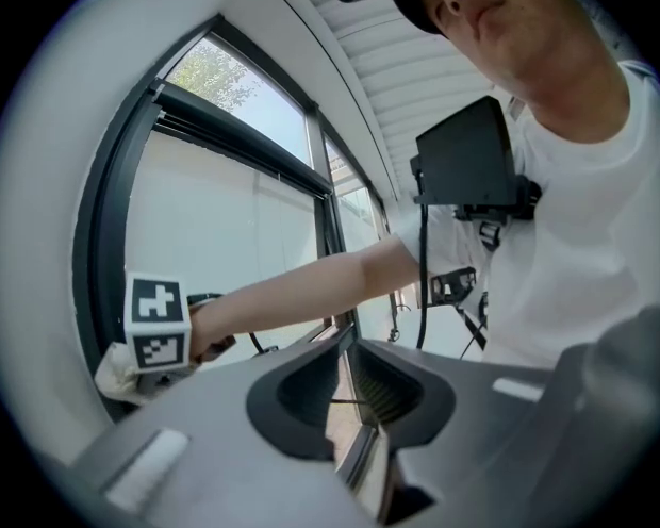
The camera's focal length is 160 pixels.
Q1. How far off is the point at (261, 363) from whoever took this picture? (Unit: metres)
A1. 0.069

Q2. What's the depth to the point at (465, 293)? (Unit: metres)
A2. 1.941

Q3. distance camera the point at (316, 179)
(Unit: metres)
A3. 0.724

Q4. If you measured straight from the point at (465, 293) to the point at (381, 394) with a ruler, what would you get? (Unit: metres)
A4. 2.763

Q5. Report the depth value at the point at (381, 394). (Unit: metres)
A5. 0.073

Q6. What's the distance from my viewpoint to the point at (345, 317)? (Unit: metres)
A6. 0.762

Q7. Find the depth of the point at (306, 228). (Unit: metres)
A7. 0.768

